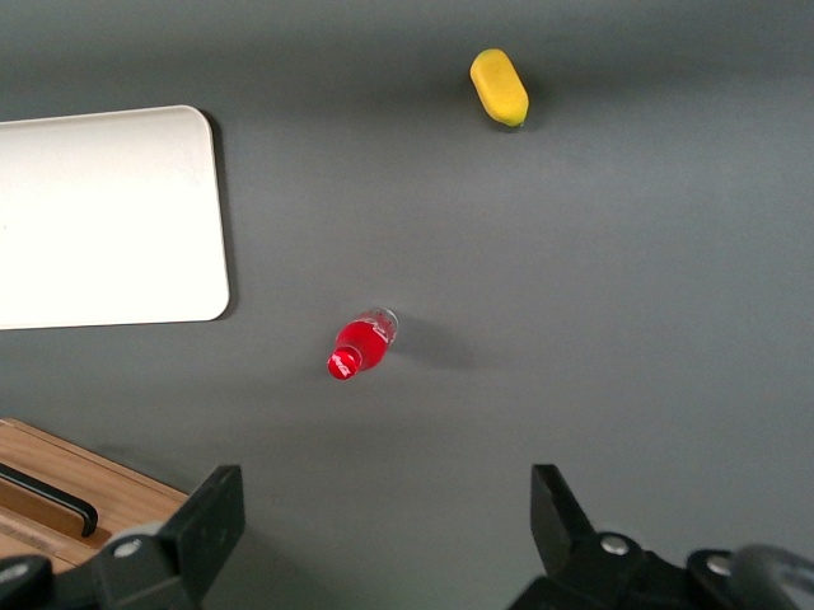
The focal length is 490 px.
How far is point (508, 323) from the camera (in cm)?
60.7
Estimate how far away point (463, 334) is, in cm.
61.4
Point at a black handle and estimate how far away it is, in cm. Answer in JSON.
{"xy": [29, 483], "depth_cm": 55.5}
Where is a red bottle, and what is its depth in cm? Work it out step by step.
Location: (365, 337)
Edges: (344, 326), (380, 361)
Span in pixels = sqrt((380 - 344)^2 + (361 - 326)^2) = 50 px
Physical span: about 5.3 cm
Distance from the camera = focal length * physical span / span in pixels = 490 * 5.3 / 50 = 51.9 cm
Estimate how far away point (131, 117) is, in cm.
61.0
